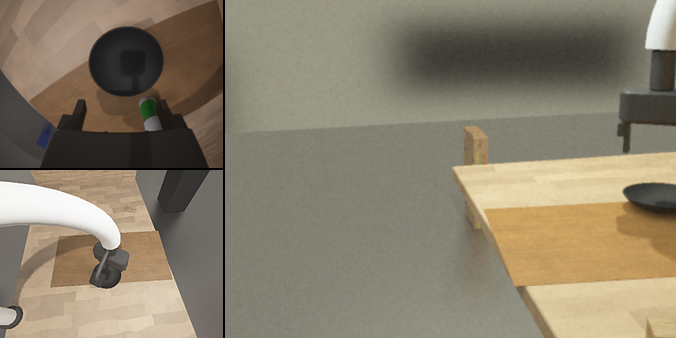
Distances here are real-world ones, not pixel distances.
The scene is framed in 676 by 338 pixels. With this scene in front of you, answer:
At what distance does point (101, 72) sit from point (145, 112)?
128 millimetres

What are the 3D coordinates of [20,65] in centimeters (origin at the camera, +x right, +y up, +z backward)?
(-24.4, 4.6, -23.4)

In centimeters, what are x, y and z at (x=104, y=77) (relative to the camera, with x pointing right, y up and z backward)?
(-1.4, 1.3, -23.4)

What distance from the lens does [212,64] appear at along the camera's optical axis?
218 millimetres

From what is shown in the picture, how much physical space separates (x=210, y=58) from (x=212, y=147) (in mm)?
712

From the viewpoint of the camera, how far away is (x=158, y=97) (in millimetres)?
276

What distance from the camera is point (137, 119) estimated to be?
31.9 cm

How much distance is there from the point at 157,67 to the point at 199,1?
7.25 inches

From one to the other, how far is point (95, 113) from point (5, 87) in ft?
5.886

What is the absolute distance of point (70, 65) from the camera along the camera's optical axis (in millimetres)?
234

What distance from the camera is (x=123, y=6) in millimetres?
170

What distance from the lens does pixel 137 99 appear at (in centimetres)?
27.9

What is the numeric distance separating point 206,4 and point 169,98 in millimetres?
256

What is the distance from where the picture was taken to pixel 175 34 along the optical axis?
190 mm

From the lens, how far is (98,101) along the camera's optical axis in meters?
0.284

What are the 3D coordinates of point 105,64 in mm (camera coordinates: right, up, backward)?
(-12, 39, -225)

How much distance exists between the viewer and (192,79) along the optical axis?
0.244 m

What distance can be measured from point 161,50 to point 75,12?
17.3 cm
